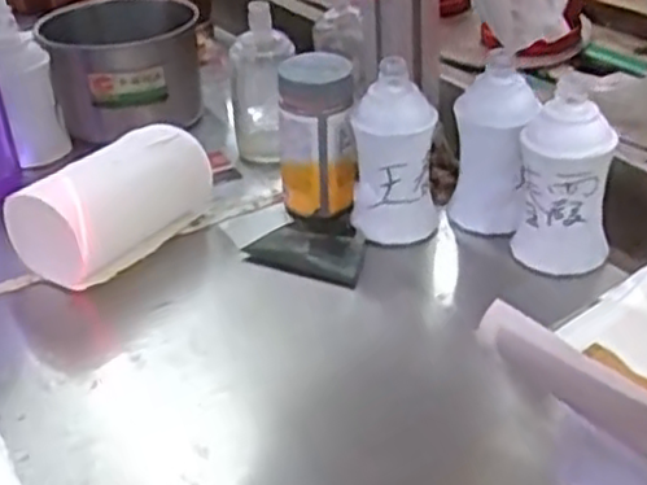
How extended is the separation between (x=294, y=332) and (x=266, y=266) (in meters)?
0.07

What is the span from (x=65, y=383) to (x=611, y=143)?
1.147 ft

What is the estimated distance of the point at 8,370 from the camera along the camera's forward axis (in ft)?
1.71

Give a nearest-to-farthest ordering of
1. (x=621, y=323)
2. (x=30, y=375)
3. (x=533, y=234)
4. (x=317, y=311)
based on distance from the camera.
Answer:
(x=621, y=323) < (x=30, y=375) < (x=533, y=234) < (x=317, y=311)

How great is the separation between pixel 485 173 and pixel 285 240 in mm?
142

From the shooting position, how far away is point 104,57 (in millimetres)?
718

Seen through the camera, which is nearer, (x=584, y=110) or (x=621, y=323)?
(x=621, y=323)

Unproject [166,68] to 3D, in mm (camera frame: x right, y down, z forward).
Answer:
(-130, -145, 737)

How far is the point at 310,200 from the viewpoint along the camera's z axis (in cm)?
62.4

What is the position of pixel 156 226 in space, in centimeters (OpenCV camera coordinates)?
(-11.6, -1.1, 61.4)

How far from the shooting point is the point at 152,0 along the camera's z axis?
0.80m

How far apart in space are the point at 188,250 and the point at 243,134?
17.4 centimetres

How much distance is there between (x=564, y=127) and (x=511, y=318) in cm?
22.9

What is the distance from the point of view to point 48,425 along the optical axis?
473 mm

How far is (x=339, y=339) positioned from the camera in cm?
65.4

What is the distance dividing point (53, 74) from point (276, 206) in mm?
224

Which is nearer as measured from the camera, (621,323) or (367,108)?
(621,323)

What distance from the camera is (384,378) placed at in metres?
0.67

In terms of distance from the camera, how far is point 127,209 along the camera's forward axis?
59.2 centimetres

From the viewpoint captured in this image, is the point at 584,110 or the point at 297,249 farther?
the point at 297,249

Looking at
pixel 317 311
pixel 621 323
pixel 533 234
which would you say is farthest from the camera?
pixel 317 311

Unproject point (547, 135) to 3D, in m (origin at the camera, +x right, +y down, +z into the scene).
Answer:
(0.134, -0.064, 0.537)

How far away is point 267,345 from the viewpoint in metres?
0.65
